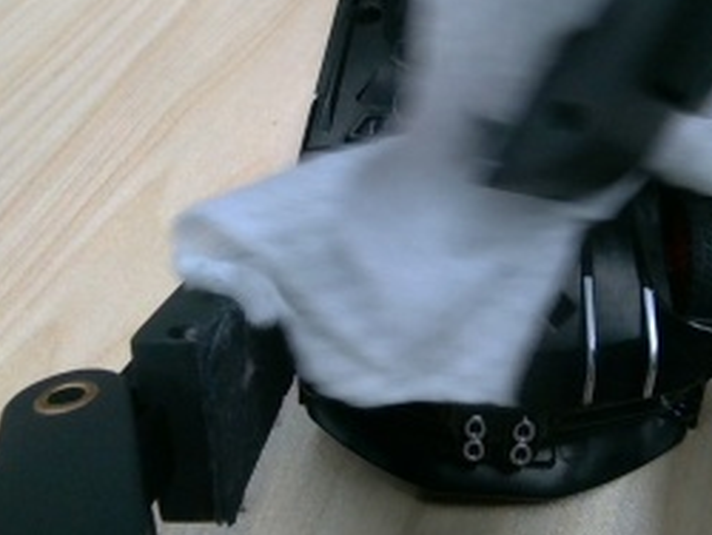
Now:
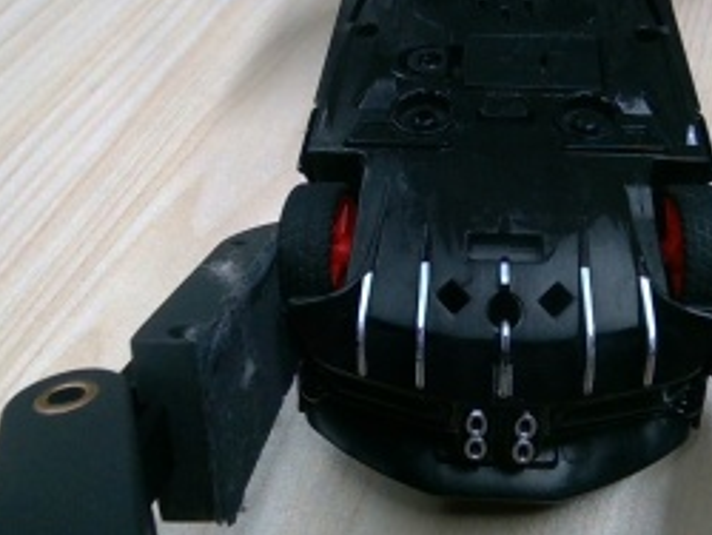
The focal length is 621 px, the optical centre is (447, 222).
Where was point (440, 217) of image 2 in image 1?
moved
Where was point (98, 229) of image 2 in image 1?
[59, 218]
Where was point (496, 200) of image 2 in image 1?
moved
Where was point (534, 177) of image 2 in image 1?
moved
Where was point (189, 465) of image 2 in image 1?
on the gripper
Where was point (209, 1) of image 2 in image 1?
out of view
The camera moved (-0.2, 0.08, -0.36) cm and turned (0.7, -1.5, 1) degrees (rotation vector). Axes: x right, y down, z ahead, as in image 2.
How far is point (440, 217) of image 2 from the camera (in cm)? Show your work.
Match in image 1: it moved, so can't triangulate
Depth ≈ 8.1 cm
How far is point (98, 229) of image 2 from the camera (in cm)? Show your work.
Match in image 1: (59, 218)
Lens distortion: small
With the camera's turn undone = (59, 218) rotated by (-0.7, 1.5, -1) degrees = (81, 232)
Parallax in x = 81 − 98 = -17 px
Pixels from centre = 81 − 447 = -366 px
Depth = (focal length × move right − pixels from centre × move ahead) ÷ parallax = (621 × (-0.2) − (-366) × (-0.36)) ÷ (-17) = (-124.2 − 131.76) ÷ (-17) = -255.96 ÷ (-17) = 15.1 cm
